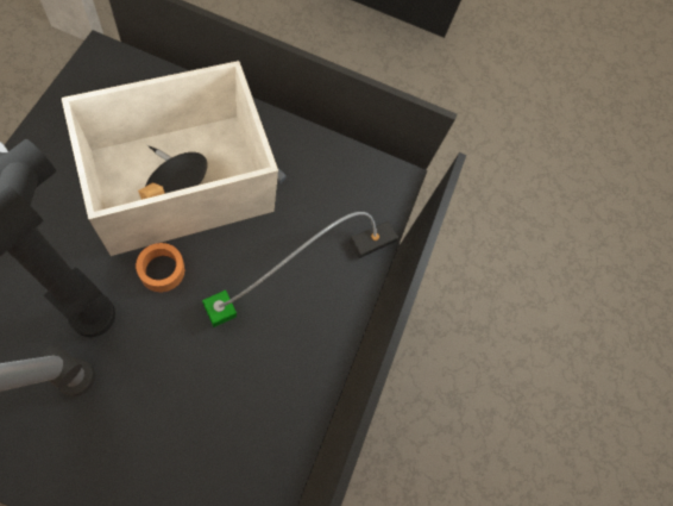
What is the distance between the bowl near [180, 172] and the surface at [466, 123], measured point to point?
[1] 0.84 m [2] 1.71 m
Answer: 2
Would you say the surface at [26, 378] or the surface at [188, 143] is farther from the camera?
[1] the surface at [26, 378] [2] the surface at [188, 143]
Answer: 2
From the camera's point of view, which is nearer: the surface at [466, 123] or the bowl near [180, 172]?
[1] the surface at [466, 123] [2] the bowl near [180, 172]
Answer: 2
Let me know the depth of the surface at [182, 107].
[1] 1.47 m [2] 0.87 m
Answer: 1
Please give distance of the surface at [236, 207] from the surface at [148, 172].
[1] 0.27 m [2] 0.06 m [3] 0.17 m [4] 0.10 m
Answer: 1
